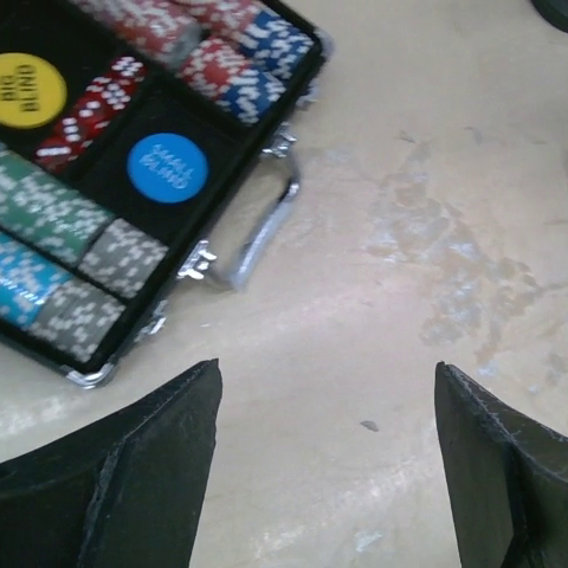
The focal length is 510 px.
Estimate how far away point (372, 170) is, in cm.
41.4
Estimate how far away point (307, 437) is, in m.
0.358
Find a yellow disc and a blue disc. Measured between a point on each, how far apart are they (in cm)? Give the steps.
Yellow disc: at (17, 83), depth: about 32.0 cm
Blue disc: at (167, 162), depth: about 34.4 cm
Difference across the image: about 9.9 cm
Depth difference = 34.4 - 32.0 = 2.4 cm
Straight-line distance = sqrt(difference across the image^2 + depth difference^2) = sqrt(9.9^2 + 2.4^2) = 10.2 cm
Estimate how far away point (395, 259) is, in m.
0.407
